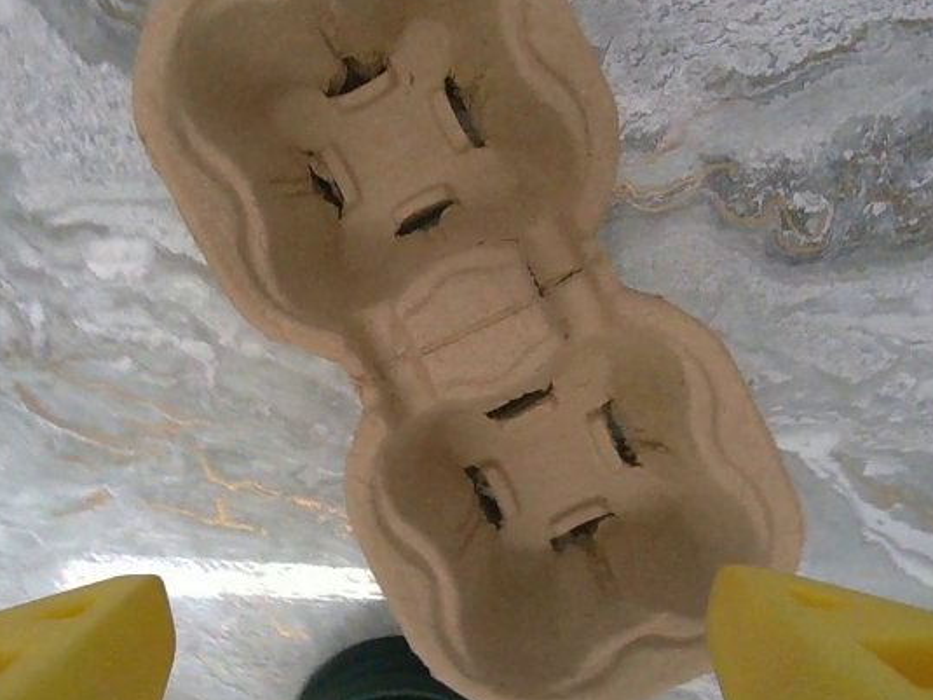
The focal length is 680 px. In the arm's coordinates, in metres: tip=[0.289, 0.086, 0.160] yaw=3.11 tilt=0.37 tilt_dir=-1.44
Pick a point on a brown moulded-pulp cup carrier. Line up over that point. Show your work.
Brown moulded-pulp cup carrier: pixel (466, 327)
Where the gripper would land: (460, 429)
Offset right in the picture ≈ 0.003 m
Offset up in the picture ≈ 0.034 m
Picture right, in the arm's axes = (cos(yaw), sin(yaw)) = (cos(3.11), sin(3.11)) = (-1.000, 0.032)
Picture up, in the arm's axes = (-sin(yaw), cos(yaw)) = (-0.032, -1.000)
Move = offset right × picture right + offset up × picture up = 0.003 × (-1.000, 0.032) + 0.034 × (-0.032, -1.000) = (-0.004, -0.034) m
New position = tip + move = (0.289, 0.086) + (-0.004, -0.034) = (0.285, 0.052) m
Length of the move = √((-0.004)² + (-0.034)²) = 0.034 m
Already lined up (within 0.02 m)? 0.034 ≥ 0.02, so no
